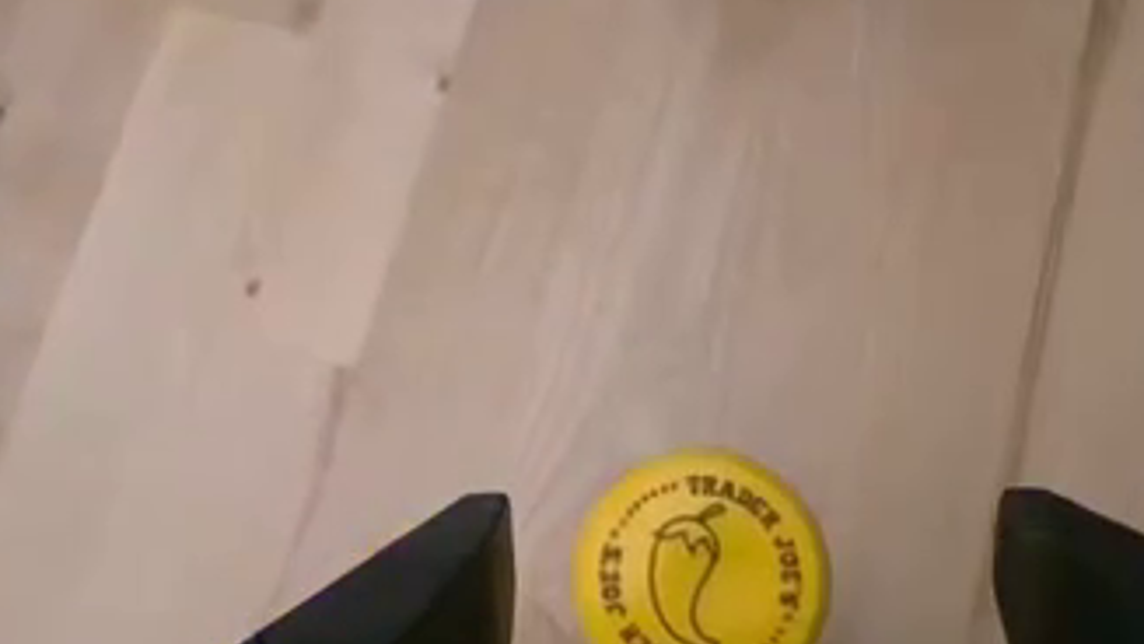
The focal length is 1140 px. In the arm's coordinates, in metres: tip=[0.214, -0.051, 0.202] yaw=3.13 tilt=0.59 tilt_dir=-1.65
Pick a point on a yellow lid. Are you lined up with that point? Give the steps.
Yellow lid: pixel (697, 582)
Where the gripper would land: (669, 590)
Offset right in the picture ≈ 0.005 m
Offset up in the picture ≈ 0.002 m
Picture right, in the arm's axes = (cos(yaw), sin(yaw)) = (cos(3.13), sin(3.13)) = (-1.000, 0.012)
Picture up, in the arm's axes = (-sin(yaw), cos(yaw)) = (-0.012, -1.000)
Move = offset right * picture right + offset up * picture up = 0.005 * (-1.000, 0.012) + 0.002 * (-0.012, -1.000) = (-0.005, -0.002) m
Target = tip + move = (0.214, -0.051) + (-0.005, -0.002) = (0.209, -0.053) m
Distance to move = sqrt((-0.005)^2 + (-0.002)^2) = 0.005 m
Lined up (within 0.02 m)? 0.005 < 0.02, so yes
